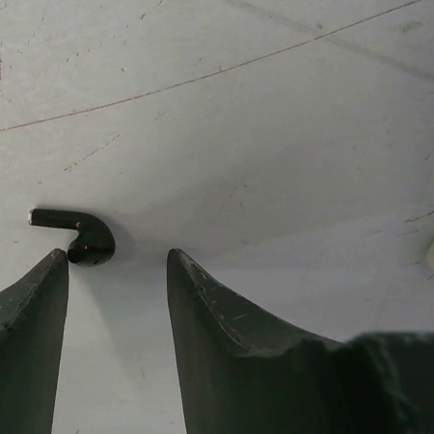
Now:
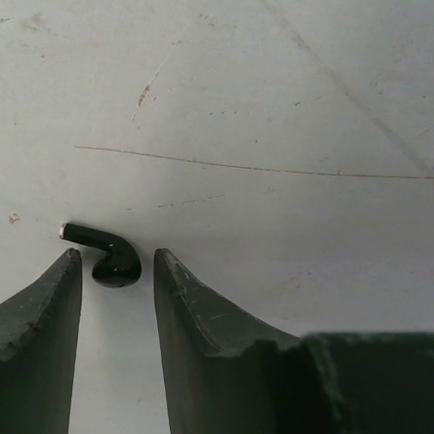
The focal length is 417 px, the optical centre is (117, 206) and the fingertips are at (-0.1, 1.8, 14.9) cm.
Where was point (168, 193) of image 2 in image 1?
[66, 153]
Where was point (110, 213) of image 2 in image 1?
[26, 192]
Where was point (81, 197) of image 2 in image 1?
out of view
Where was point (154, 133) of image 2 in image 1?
[26, 100]
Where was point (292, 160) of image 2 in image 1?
[167, 75]
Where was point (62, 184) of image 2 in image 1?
out of view
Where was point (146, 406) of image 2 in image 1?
[150, 379]
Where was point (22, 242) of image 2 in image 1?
out of view
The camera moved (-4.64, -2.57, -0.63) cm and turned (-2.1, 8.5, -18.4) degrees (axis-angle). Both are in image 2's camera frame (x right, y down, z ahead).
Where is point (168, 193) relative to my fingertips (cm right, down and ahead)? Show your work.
In image 1: (66, 153)
Lens distortion: small
Without the rotation = (66, 153) rotated by (2.1, -8.5, 18.4) degrees = (25, 112)
Parallax in x = 25 − 168 = -143 px
Pixels from centre = 25 − 117 = -92 px
Depth = (focal length × move right − pixels from centre × move ahead) / parallax = (417 × (-4.64) − (-92) × (-0.63)) / (-143) = (-1934.88 − 57.96) / (-143) = -1992.84 / (-143) = 13.9 cm
Right of the camera = (x − centre x) × depth / focal length = (168 − 117) × 13.9 / 417 = 1.7 cm
Down from the camera = (y − centre y) × depth / focal length = (193 − 206) × 13.9 / 417 = -0.4 cm
From the fingertips = (right, down, depth) − fingertips = (1.7, -0.4, 13.9) − (-0.1, 1.8, 14.9) = (1.8, -2.2, -1.0) cm
Would closing now pinch that exact spot? no
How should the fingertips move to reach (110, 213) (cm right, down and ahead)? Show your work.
In image 1: (26, 192)
Lens distortion: small
Without the rotation = (26, 192) rotated by (2.1, -8.5, 18.4) degrees = (-29, 136)
Parallax in x = -29 − 110 = -139 px
Pixels from centre = -29 − 117 = -146 px
Depth = (focal length × move right − pixels from centre × move ahead) / parallax = (417 × (-4.64) − (-146) × (-0.63)) / (-139) = (-1934.88 − 91.98) / (-139) = -2026.86 / (-139) = 14.6 cm
Right of the camera = (x − centre x) × depth / focal length = (110 − 117) × 14.6 / 417 = -0.2 cm
Down from the camera = (y − centre y) × depth / focal length = (213 − 206) × 14.6 / 417 = 0.2 cm
From the fingertips = (right, down, depth) − fingertips = (-0.2, 0.2, 14.6) − (-0.1, 1.8, 14.9) = (-0.1, -1.6, -0.3) cm
Would closing now pinch that exact spot? maybe
